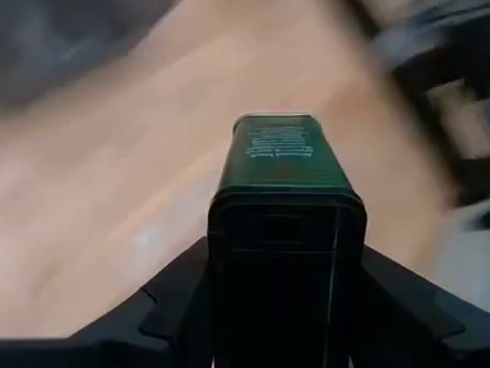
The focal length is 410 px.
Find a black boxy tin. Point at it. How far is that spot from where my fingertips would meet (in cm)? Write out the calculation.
Where the fingertips would meet: pixel (271, 260), depth ≈ 11.0 cm
Black boxy tin: pixel (287, 211), depth ≈ 7.9 cm
Forward = object depth − fingertip depth = 7.9 − 11.0 = -3.1 cm
Right of the fingertips ≈ 0.0 cm
Down from the fingertips ≈ -1.5 cm
Total distance = √(forward² + right² + down²) = √((-3.1)² + 0.0² + (-1.5)²) = 3.4 cm
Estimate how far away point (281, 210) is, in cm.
7.9
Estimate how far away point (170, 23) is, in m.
0.440
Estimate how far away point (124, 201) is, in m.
0.369
